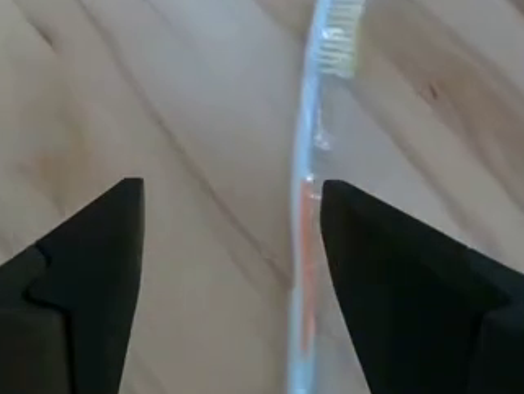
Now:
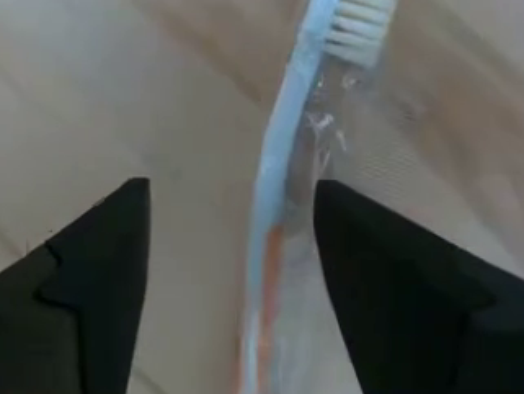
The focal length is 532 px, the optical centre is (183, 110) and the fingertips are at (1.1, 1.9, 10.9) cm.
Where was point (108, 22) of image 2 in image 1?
[257, 29]
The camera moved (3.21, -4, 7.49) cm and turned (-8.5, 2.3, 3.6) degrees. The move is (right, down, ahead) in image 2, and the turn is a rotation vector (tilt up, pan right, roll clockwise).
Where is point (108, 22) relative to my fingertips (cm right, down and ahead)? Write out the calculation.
In image 1: (257, 29)
Lens distortion: small
Without the rotation = (257, 29) rotated by (8.5, -2.3, -3.6) degrees = (230, -58)
Shift in x = 230 - 108 = 122 px
Pixels from centre = 230 - 183 = 47 px
Depth = (focal length * move right - pixels from centre * move ahead) / shift = (532 * 3.21 - 47 * 7.49) / 122 = (1707.72 - 352.03) / 122 = 1355.69 / 122 = 11.1 cm
Right of the camera = (x - centre x) * depth / focal length = (108 - 183) * 11.1 / 532 = -1.6 cm
Down from the camera = (y - centre y) * depth / focal length = (22 - 110) * 11.1 / 532 = -1.8 cm
Offset = (right, down, depth) - fingertips = (-1.6, -1.8, 11.1) - (1.1, 1.9, 10.9) = (-2.7, -3.7, 0.2) cm
Is that point where the fingertips would close? no
